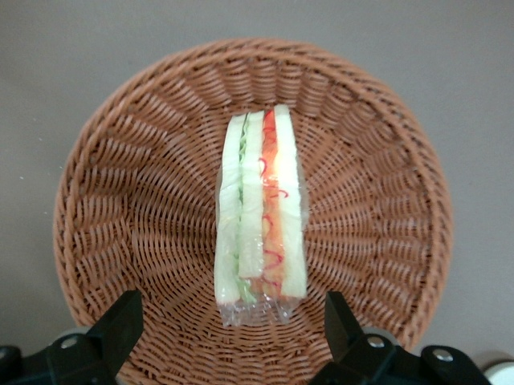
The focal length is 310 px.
**Question:** If we only count the gripper's forward direction, how far is the basket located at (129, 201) from the fingertips? No need to be exact. Say it as you would aloud.
**Answer:** One hundred eleven millimetres.

**Question:** If we only count the gripper's forward direction, how far is the sandwich from the fingertips? No need to be exact. Say it as you would aloud.
**Answer:** Twenty-two millimetres.

**Question:** what's the side-to-side gap from the fingers to the basket
No need to be exact. Say it as you would aloud.
**Answer:** Left ninety-nine millimetres.

**Question:** what's the in-plane offset to the sandwich from the tool tip's line
No need to be exact. Say it as you would aloud.
**Answer:** Right fourteen millimetres; up forty millimetres.

